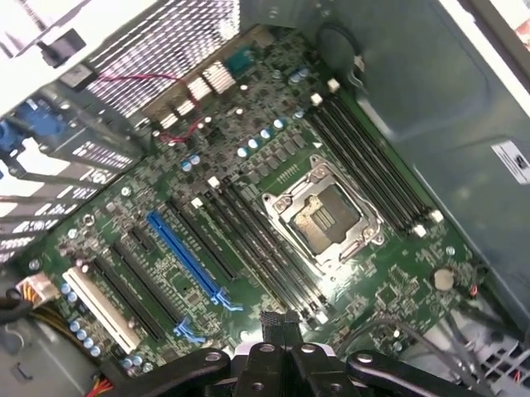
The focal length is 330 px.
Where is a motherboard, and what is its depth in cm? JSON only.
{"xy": [286, 207], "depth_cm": 29.1}
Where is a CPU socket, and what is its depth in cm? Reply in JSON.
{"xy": [320, 214], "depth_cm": 29.6}
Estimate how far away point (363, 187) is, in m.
0.296
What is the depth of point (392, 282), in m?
0.300
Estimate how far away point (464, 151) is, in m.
0.227
